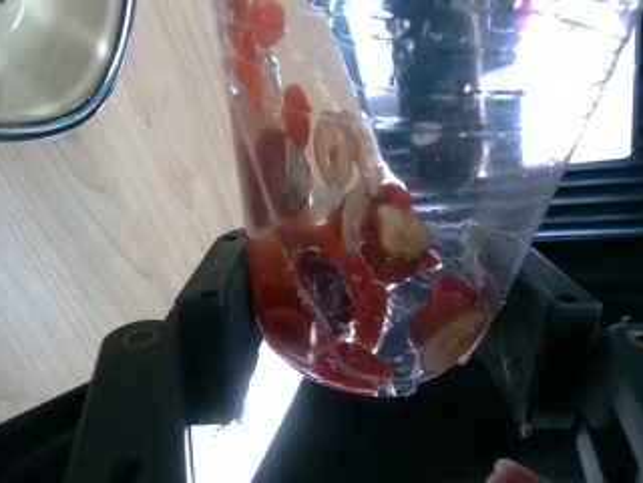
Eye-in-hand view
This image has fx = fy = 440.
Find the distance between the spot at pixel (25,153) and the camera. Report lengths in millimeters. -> Roughly 220 mm from the viewpoint.
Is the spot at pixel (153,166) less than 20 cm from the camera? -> no
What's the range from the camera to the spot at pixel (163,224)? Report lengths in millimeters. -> Its depth is about 305 mm.
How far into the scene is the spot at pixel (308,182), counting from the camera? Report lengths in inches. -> 2.7 in, roughly.
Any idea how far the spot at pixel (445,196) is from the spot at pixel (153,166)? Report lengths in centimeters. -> ~27.0 cm
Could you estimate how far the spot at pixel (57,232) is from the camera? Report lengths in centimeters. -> 23.4 cm or so.
